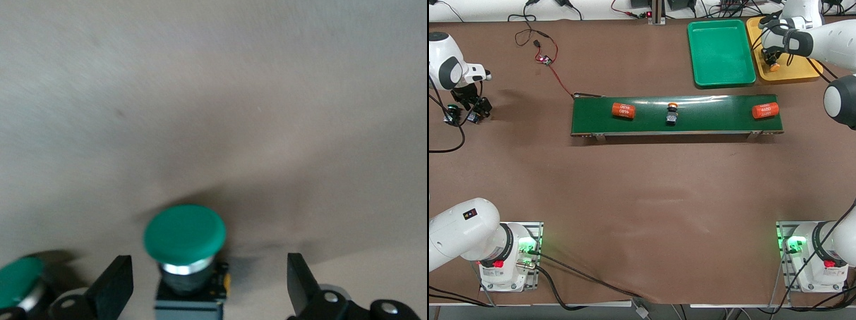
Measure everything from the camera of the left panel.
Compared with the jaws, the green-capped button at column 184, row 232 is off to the left.
